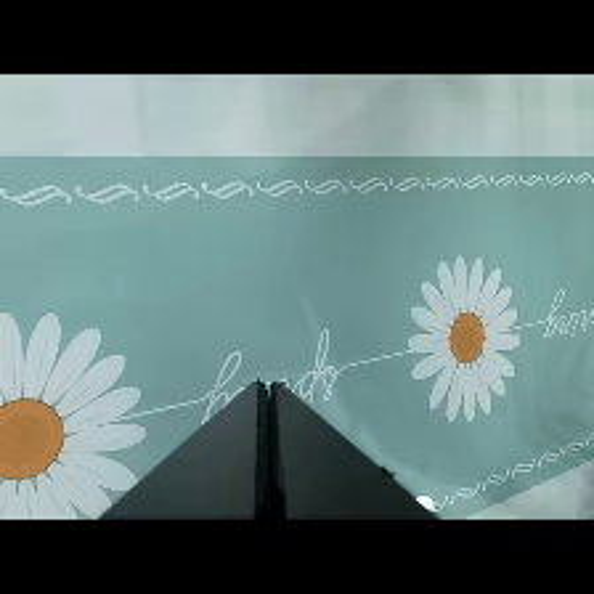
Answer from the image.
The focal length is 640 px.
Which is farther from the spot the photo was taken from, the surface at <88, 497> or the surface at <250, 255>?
the surface at <250, 255>
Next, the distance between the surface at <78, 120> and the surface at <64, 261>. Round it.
around 7 cm
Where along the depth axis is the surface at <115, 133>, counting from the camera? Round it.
around 32 cm
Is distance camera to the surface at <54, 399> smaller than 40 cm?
yep
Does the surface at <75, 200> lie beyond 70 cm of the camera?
nope
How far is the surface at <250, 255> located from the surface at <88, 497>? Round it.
around 15 cm
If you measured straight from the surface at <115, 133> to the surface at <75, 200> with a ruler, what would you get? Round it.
around 4 cm
